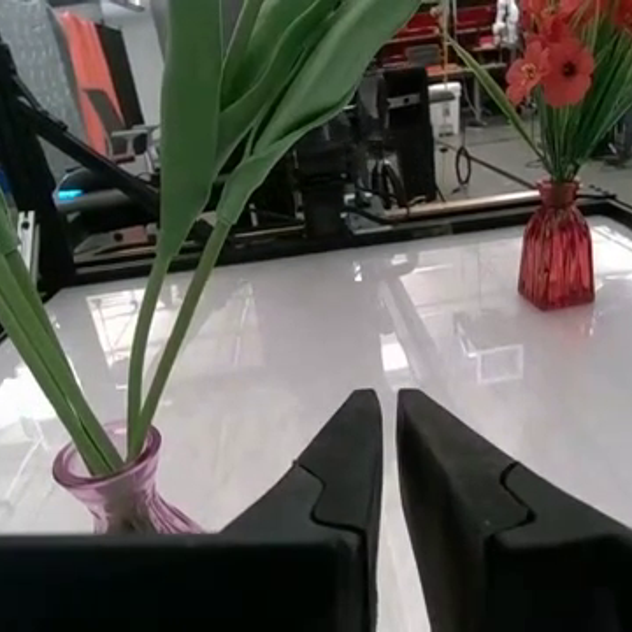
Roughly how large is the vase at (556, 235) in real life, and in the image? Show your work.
Physical size ≈ 10.7 cm
Endpoints: (556, 183), (556, 308)
Size in pixels = 308 - 183 = 125 px
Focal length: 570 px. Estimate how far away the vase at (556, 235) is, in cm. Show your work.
Distance from the camera = focal length * physical size / size in pixels = 570 * 10.7 / 125 = 48.8 cm
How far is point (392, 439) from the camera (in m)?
0.340
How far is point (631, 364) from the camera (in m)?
0.390
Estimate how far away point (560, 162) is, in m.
0.474
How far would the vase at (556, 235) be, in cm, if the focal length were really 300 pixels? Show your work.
Distance from the camera = focal length * physical size / size in pixels = 300 * 10.7 / 125 = 25.7 cm
